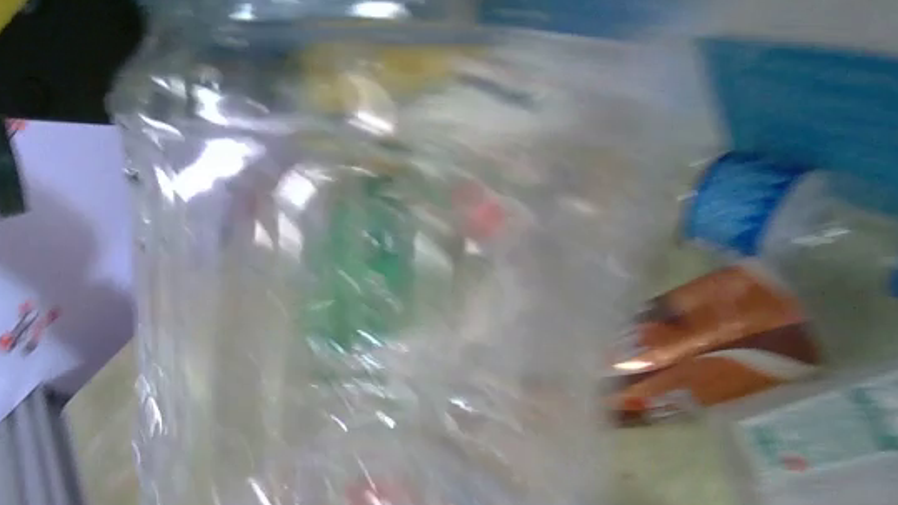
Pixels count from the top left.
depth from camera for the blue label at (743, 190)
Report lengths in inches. 12.6in.
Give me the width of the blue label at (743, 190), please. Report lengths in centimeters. 3.9cm.
